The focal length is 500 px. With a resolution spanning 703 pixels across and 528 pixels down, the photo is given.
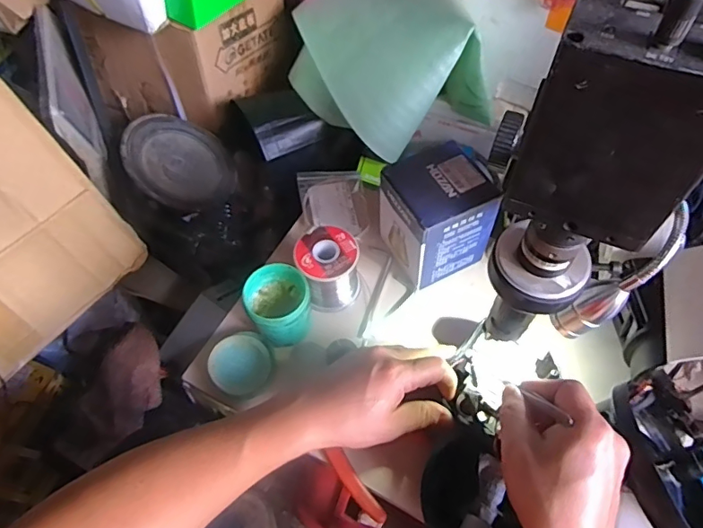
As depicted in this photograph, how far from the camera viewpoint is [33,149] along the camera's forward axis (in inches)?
26.29

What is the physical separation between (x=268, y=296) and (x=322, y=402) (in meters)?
0.140

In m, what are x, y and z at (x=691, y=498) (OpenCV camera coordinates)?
(0.260, 0.179, 0.383)

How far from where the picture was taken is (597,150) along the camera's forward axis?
193mm

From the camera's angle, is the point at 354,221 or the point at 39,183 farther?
the point at 39,183

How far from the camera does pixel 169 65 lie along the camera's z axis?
36.35 inches

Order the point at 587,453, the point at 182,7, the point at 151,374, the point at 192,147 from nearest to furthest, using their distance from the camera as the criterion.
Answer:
the point at 587,453
the point at 151,374
the point at 182,7
the point at 192,147

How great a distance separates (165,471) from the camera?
0.386 metres

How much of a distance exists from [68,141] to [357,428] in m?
0.715

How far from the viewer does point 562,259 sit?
0.271 metres

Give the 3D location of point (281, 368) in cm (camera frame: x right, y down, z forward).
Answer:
(-7.0, 10.4, 49.8)

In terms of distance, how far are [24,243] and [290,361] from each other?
416mm

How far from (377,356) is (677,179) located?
27.1cm

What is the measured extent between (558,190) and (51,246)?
0.671 m

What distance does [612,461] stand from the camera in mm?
320

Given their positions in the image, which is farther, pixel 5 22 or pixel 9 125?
pixel 5 22

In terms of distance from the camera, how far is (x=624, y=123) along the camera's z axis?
17.8 centimetres

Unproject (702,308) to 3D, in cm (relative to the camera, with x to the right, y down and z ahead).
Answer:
(27.2, 3.4, 38.8)

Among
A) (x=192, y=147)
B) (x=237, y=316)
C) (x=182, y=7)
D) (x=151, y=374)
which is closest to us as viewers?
(x=237, y=316)

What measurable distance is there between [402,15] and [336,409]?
65.3 cm

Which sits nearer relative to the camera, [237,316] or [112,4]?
[237,316]

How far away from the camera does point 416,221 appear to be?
1.482 feet

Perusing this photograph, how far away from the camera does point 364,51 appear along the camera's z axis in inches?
32.56
